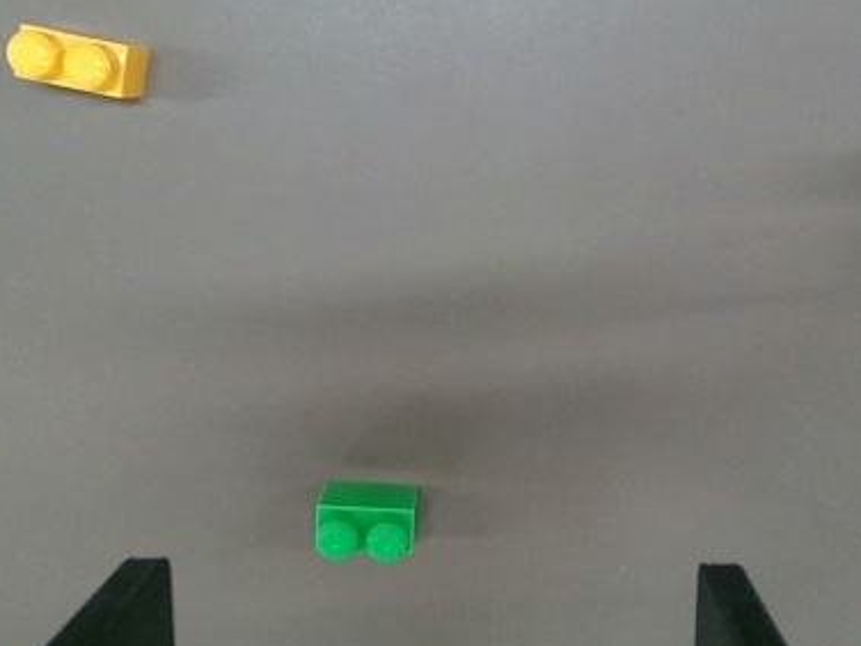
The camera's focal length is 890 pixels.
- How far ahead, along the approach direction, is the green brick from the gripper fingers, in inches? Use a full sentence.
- Along the gripper's pointing direction, the green brick lies ahead of the fingertips by 15.2 in.
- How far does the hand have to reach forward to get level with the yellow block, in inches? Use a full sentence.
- Along the tool axis, the yellow block sits beyond the tool tip by 13.9 in.
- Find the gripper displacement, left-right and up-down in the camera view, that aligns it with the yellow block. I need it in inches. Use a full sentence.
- To aim the arm at the yellow block, jog it 9.0 in to the left and 5.4 in up.
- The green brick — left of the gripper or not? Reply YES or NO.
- YES
